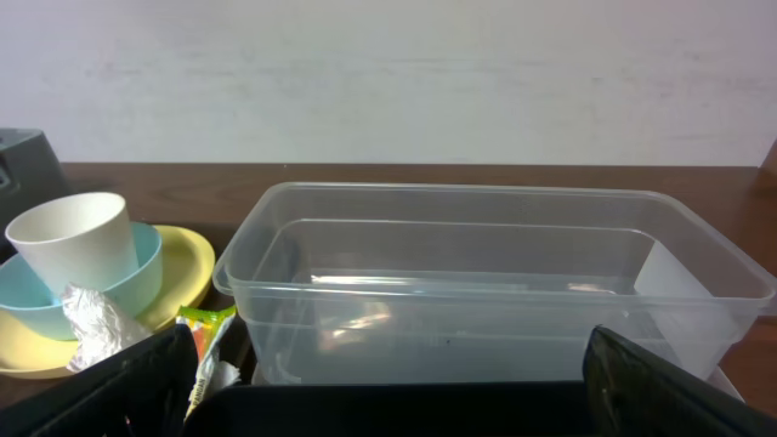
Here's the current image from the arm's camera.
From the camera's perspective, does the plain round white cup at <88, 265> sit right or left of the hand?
left
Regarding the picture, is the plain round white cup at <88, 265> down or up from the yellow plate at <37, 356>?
up
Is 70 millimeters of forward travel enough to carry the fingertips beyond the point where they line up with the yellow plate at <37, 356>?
no
